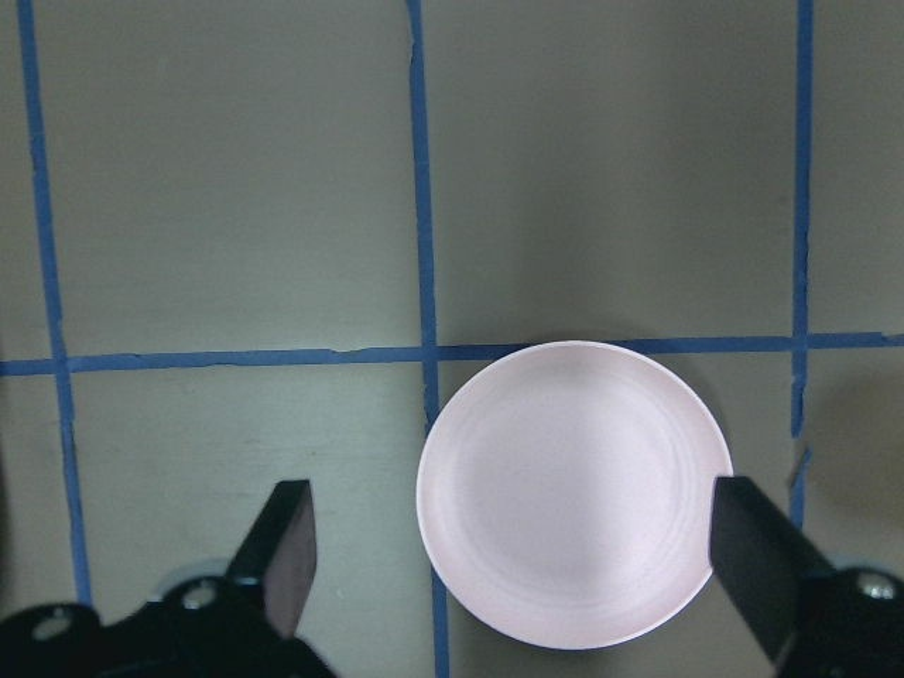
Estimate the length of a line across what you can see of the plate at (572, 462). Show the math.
Real span: about 19.8 cm
Opposite edges: (540, 644), (600, 343)
Apparent span = sqrt((600 - 540)^2 + (644 - 343)^2) = 307 px
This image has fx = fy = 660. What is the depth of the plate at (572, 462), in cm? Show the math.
Depth = focal length * real span / apparent span = 660 * 19.8 / 307 = 42.6 cm
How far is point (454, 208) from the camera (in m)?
0.42
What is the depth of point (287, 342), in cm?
42.8
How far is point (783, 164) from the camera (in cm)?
41.9
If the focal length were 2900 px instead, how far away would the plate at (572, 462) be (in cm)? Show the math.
Depth = focal length * real span / apparent span = 2900 * 19.8 / 307 = 187.0 cm
